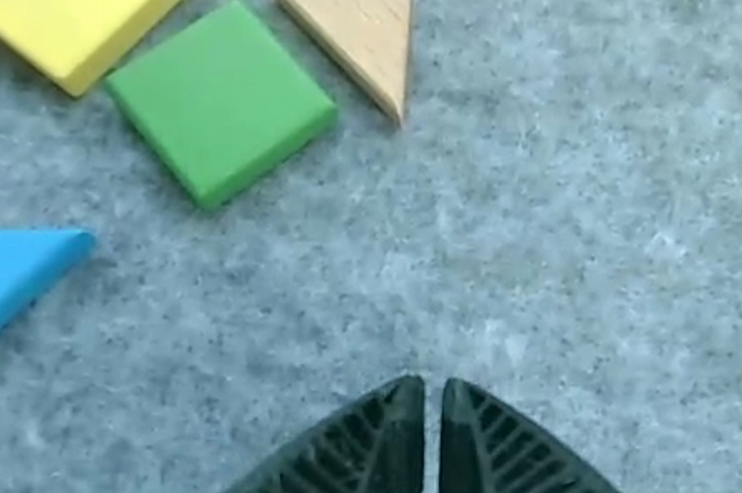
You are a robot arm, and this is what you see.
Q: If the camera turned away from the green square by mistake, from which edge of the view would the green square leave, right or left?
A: Left
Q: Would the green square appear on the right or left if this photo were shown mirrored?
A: Right
